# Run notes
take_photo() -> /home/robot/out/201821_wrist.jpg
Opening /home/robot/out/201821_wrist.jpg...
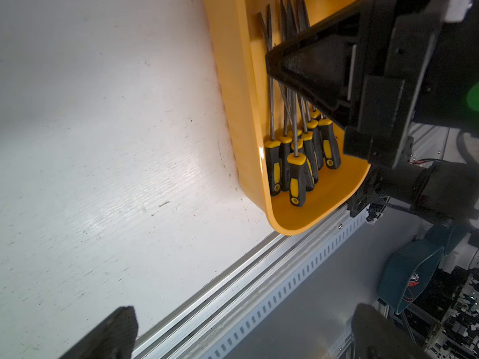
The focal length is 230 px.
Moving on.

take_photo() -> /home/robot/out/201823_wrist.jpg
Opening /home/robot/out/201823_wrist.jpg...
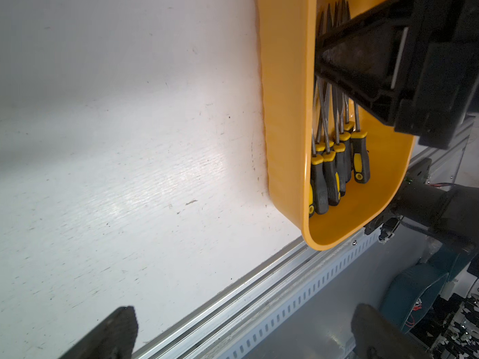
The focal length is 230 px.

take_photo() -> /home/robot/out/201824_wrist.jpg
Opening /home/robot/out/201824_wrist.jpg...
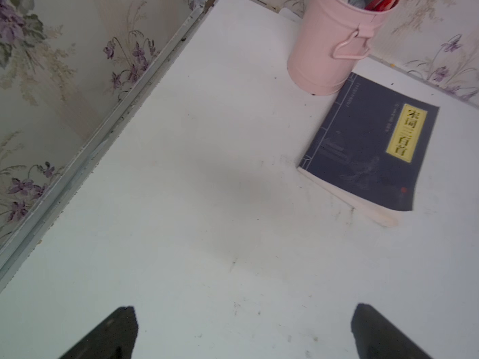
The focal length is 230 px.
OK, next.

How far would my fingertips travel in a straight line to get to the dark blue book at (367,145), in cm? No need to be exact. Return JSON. {"estimate_cm": 29}
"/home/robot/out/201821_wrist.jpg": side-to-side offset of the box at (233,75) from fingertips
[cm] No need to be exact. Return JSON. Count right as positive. {"right_cm": -1}
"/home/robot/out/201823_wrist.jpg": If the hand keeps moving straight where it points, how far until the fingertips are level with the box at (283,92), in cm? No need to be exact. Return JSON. {"estimate_cm": 11}
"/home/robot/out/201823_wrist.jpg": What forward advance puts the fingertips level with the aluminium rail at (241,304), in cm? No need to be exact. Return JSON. {"estimate_cm": 13}
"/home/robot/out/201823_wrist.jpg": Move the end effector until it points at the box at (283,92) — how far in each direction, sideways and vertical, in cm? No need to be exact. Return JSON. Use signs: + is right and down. {"right_cm": 3, "down_cm": -7}
